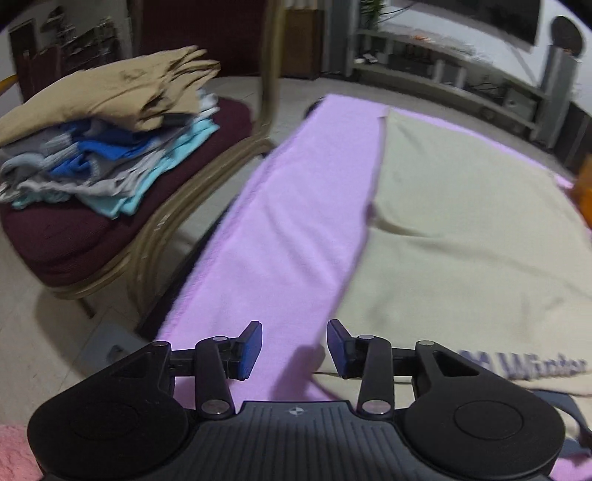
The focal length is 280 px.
Where in the image do you see a lilac towel, and how far from the camera (in centimetres)?
(292, 228), 25.2 centimetres
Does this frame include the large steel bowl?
no
